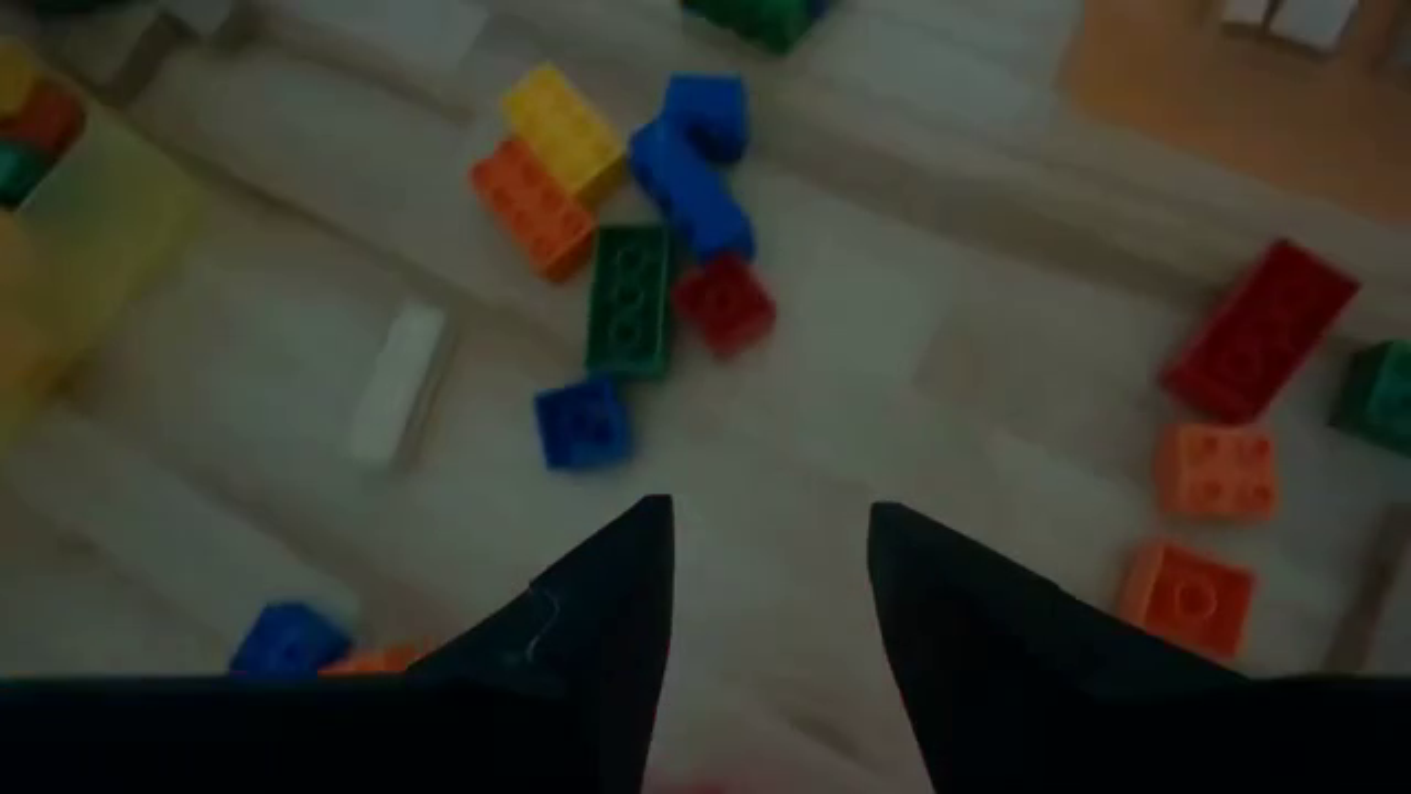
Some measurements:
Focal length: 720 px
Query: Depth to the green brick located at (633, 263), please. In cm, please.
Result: 30.5 centimeters
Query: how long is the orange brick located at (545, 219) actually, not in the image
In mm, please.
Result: 66 millimeters
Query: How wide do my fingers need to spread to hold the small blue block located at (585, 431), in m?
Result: 0.036 meters
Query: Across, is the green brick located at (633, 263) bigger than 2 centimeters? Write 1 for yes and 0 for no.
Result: 1
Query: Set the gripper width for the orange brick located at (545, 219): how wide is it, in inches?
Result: 1.1 inches
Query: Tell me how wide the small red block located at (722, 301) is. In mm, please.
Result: 31 millimeters
